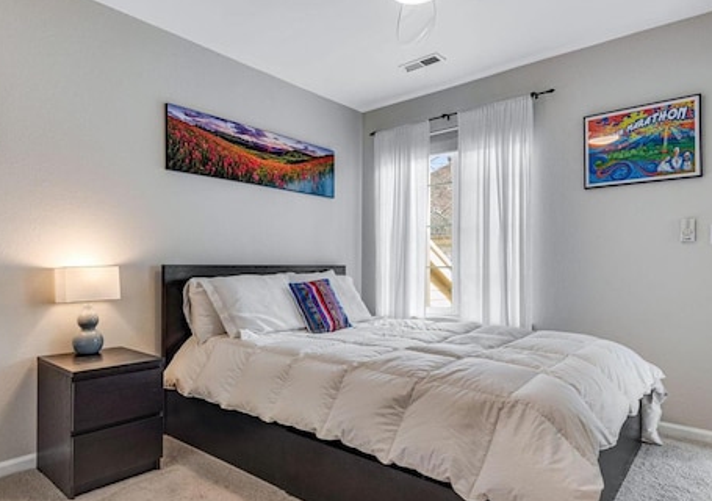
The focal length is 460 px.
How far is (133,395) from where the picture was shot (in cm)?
221

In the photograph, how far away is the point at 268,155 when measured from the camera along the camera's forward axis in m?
3.69

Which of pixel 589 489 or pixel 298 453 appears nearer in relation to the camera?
pixel 589 489

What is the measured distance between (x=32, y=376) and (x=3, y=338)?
0.25 meters

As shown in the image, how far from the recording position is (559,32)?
3.19 metres

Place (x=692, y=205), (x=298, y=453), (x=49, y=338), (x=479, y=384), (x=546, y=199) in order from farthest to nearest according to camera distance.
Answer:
(x=546, y=199) > (x=692, y=205) > (x=49, y=338) > (x=298, y=453) > (x=479, y=384)

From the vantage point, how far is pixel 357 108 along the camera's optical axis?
4578mm

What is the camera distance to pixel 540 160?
11.7 feet

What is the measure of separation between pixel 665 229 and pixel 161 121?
3302mm

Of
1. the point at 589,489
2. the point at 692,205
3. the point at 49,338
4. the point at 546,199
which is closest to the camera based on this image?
the point at 589,489

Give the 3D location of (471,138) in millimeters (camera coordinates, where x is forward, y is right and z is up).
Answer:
(3833, 921, 888)

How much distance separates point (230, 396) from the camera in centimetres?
231

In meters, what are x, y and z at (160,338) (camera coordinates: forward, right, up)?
(2.90, -1.28, -0.58)

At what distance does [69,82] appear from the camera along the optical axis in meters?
2.55

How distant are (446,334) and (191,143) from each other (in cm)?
210

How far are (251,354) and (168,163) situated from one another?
4.72 ft

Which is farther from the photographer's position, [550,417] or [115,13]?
[115,13]

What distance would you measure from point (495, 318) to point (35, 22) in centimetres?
347

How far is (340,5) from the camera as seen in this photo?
2808 mm

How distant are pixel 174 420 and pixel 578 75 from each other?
3569mm

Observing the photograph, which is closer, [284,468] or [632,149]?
[284,468]

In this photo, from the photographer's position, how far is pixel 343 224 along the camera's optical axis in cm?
442

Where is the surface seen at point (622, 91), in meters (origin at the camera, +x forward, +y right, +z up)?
(3.25, 1.76, 1.05)
